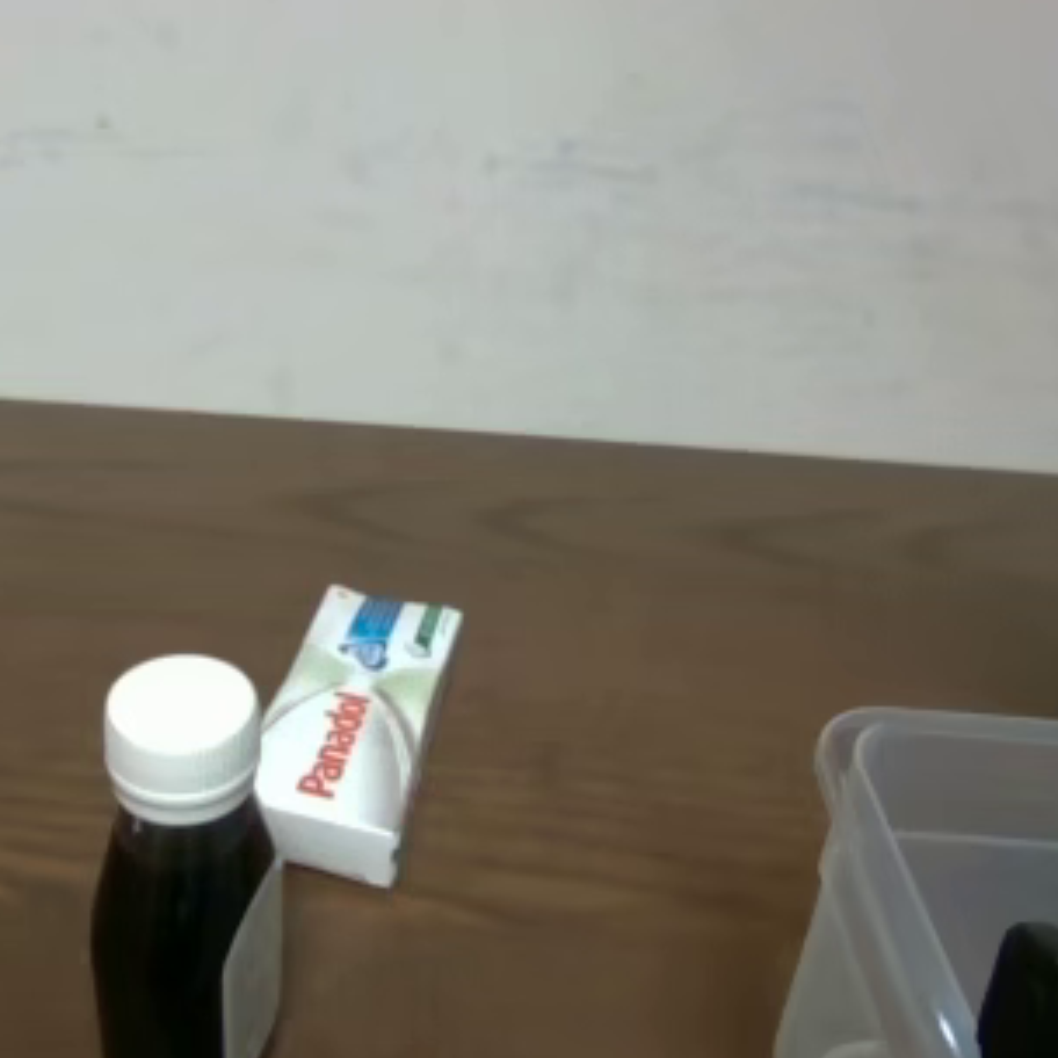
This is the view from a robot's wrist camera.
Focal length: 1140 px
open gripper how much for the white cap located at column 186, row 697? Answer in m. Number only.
0.029
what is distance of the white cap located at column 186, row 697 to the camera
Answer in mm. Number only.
220
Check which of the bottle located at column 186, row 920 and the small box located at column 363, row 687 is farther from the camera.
small box
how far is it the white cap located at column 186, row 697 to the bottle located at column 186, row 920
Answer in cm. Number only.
4.5
